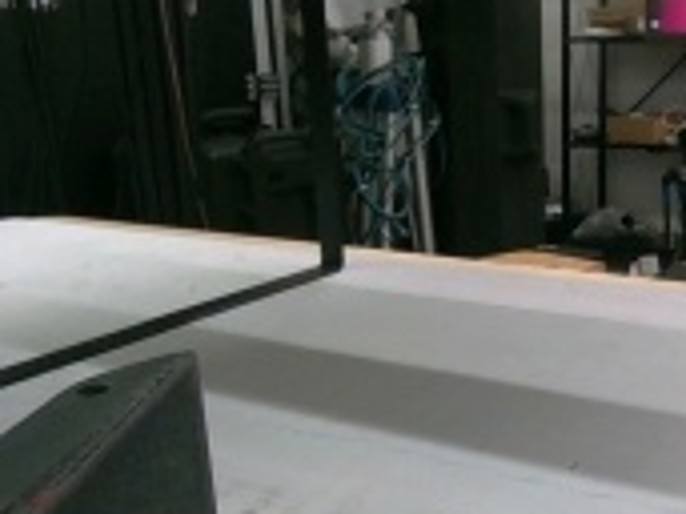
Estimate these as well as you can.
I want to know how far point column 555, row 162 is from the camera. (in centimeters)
307.9
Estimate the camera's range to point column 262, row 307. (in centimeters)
40.8
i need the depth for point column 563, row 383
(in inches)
11.3
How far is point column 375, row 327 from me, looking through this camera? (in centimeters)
36.4
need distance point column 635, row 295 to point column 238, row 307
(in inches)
7.0
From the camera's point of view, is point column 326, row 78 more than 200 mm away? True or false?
true
